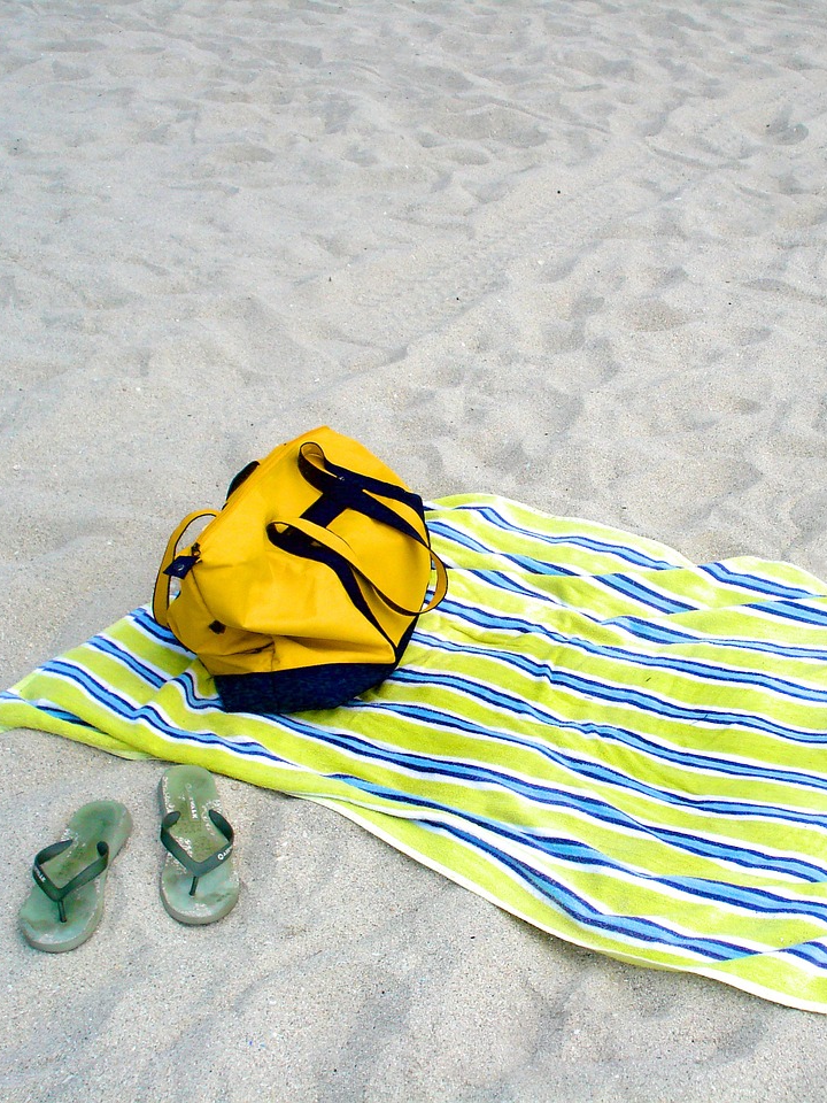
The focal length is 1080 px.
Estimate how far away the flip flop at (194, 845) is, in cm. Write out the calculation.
Edge pixels: (196, 766), (197, 924)
Actual span ≈ 28.4 cm
Span in the image = √((197 - 196)² + (924 - 766)²) = 158 px
Distance = focal length · actual span / span in the image = 1080 · 28.4 / 158 = 194.1 cm
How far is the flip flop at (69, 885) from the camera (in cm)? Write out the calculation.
Edge pixels: (98, 800), (46, 951)
Actual span ≈ 27.9 cm
Span in the image = √((98 - 46)² + (951 - 800)²) = 160 px
Distance = focal length · actual span / span in the image = 1080 · 27.9 / 160 = 188.3 cm
